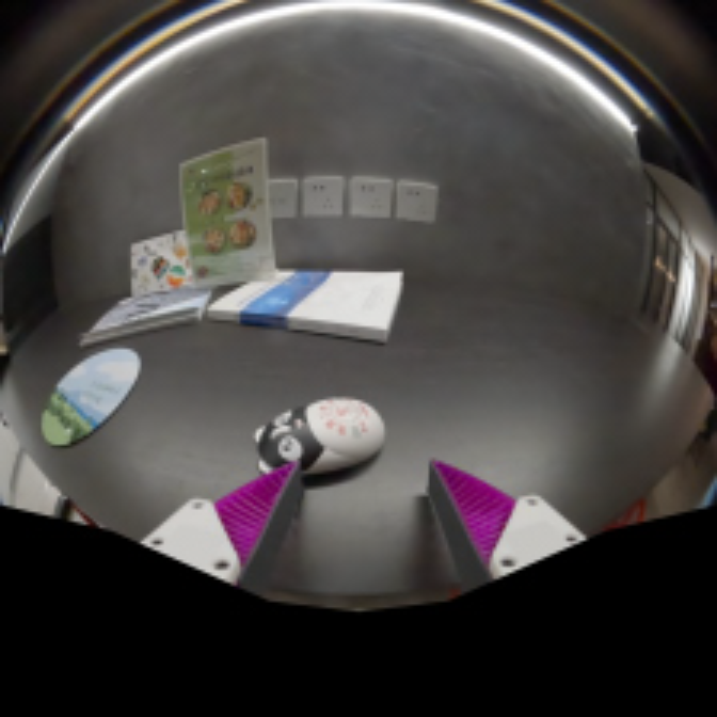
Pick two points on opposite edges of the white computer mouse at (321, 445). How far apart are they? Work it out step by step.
True size ≈ 4.6 cm
Edges: (313, 405), (326, 468)
Size in pixels = √((326 − 313)² + (468 − 405)²) = 64 px
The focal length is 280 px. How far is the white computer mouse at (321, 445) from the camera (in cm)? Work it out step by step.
Distance = focal length × true size / size in pixels = 280 × 4.6 / 64 = 20.1 cm
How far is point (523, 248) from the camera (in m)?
0.583
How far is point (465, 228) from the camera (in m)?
0.568
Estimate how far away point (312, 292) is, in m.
0.464
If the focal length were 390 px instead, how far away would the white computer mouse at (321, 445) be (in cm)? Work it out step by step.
Distance = focal length × true size / size in pixels = 390 × 4.6 / 64 = 28.0 cm
